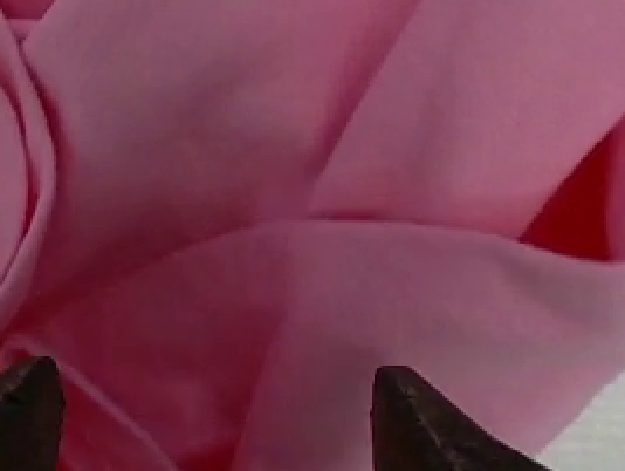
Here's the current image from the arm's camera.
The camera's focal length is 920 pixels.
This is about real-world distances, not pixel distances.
**how far apart the point at (567,169) and the point at (506,408)**
From the point at (567,169) to the point at (506,408) it is 4.7 cm.

**Which is nearest the camera out of the point at (445,432) and the point at (527,301)?**
Depth-wise, of the point at (445,432) and the point at (527,301), the nearer is the point at (445,432).

**What is the depth value of the point at (258,441)?**
In camera coordinates, the point at (258,441) has a depth of 17.9 cm.

**How much distance separates the camera from the point at (26,66)?**
The z-distance from the camera to the point at (26,66) is 17.1 cm.

**Looking at this photo, what's the depth of the point at (586,284)?**
The z-distance from the camera to the point at (586,284) is 16.6 cm.

**Need depth of the point at (506,408) from the camera.**
In this image, the depth of the point at (506,408) is roughly 18.0 cm.

